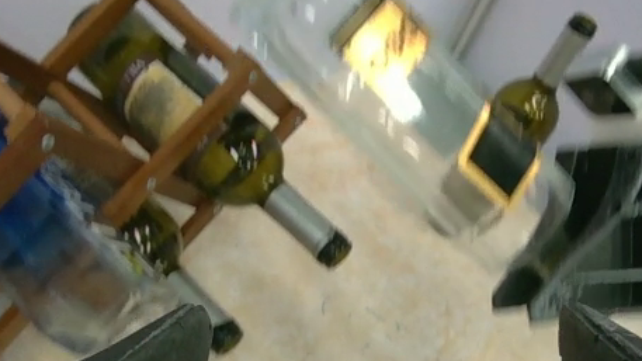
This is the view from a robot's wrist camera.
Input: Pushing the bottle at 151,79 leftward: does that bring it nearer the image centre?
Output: No.
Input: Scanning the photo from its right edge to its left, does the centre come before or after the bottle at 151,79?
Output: Before.
